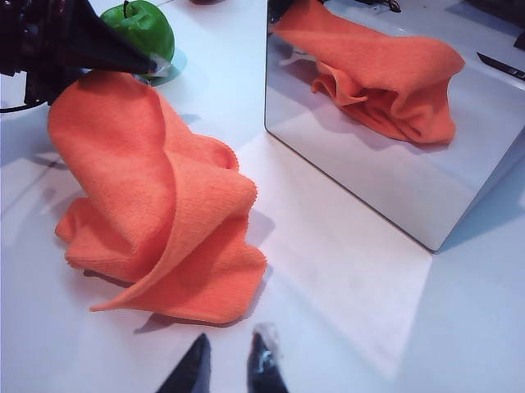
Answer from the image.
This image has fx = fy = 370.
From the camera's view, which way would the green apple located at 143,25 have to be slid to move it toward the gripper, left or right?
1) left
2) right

2)

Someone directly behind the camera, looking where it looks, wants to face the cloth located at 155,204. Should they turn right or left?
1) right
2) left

2)

